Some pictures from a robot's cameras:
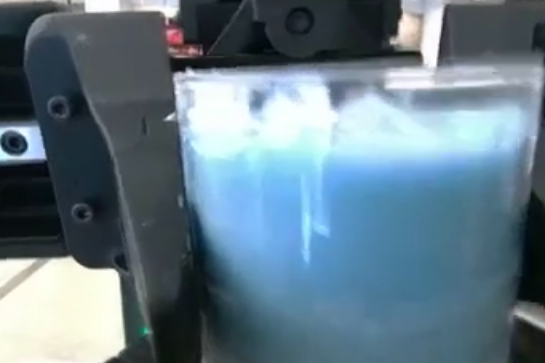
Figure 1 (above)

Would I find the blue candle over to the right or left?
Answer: Right
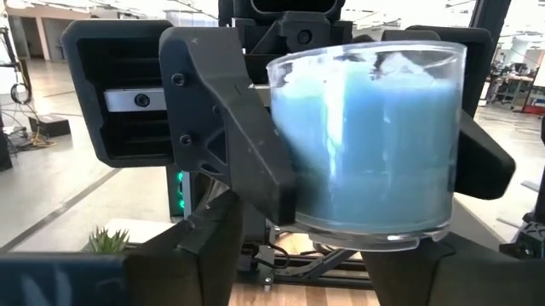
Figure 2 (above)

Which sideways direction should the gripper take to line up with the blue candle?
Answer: Right
